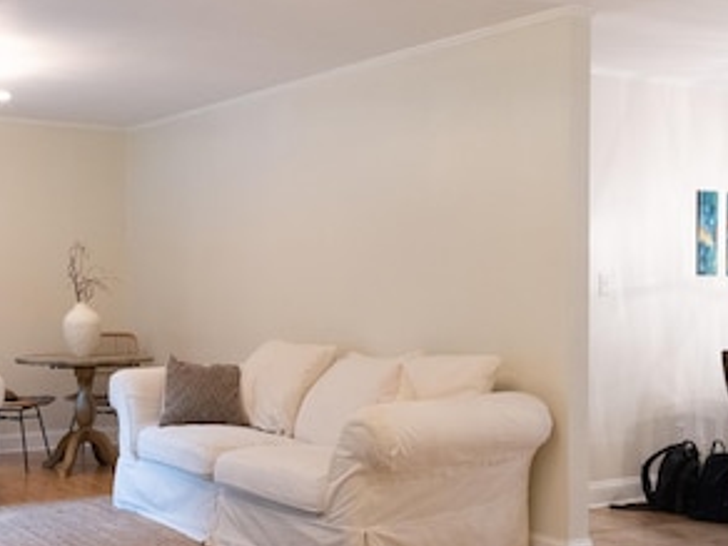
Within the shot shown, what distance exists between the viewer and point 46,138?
8.00 m

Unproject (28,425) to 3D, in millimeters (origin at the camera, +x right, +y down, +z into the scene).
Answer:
(-2461, 1117, 7983)

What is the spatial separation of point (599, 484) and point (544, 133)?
7.65 ft

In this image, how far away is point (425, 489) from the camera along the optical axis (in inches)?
181

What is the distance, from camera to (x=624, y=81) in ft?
21.0

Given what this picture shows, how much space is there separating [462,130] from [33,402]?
3.58m

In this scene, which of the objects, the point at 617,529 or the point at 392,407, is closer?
the point at 392,407

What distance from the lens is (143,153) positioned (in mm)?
8230

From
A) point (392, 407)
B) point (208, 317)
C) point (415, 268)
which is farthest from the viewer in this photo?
point (208, 317)

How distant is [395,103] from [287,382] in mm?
1573

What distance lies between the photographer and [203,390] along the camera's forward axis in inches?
232

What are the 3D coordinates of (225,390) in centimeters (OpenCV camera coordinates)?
(-75, 63, 592)

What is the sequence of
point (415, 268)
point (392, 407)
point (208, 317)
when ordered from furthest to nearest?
point (208, 317) → point (415, 268) → point (392, 407)

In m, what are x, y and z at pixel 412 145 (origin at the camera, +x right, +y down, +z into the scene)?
(0.25, -0.66, 5.71)

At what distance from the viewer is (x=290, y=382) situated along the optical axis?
577 cm

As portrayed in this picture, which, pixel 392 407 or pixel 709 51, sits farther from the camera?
pixel 709 51

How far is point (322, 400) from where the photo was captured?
18.0 feet

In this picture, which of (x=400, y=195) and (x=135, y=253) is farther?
(x=135, y=253)

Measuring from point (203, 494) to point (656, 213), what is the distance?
3.12m

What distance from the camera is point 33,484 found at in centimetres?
664

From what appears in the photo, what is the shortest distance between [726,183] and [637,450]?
1.74 m

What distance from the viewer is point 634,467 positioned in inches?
258

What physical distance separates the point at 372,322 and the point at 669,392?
193 centimetres
